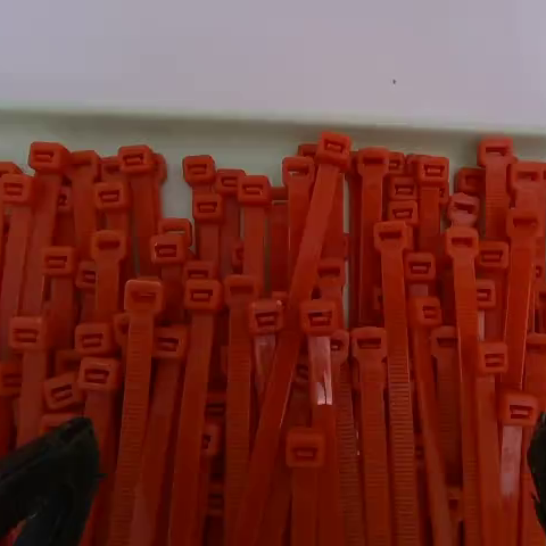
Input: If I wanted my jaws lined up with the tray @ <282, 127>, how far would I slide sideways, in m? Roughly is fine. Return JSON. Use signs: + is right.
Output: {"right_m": -0.01}
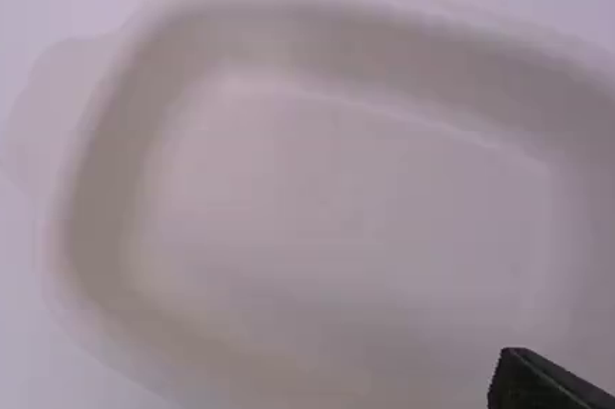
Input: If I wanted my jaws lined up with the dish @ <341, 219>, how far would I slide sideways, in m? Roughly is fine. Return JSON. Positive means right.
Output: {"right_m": 0.04}
